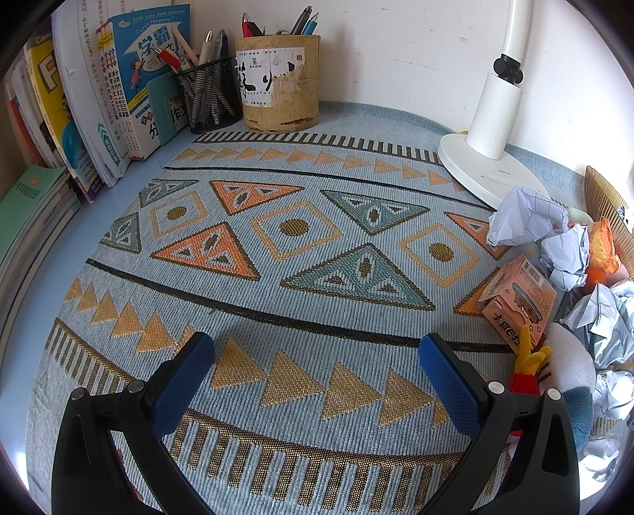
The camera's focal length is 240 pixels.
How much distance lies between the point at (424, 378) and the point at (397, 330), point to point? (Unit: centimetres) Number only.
2.6
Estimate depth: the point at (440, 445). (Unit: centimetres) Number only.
7.3
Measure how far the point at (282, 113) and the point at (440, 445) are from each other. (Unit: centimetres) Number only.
27.9
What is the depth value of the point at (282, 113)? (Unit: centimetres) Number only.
20.8
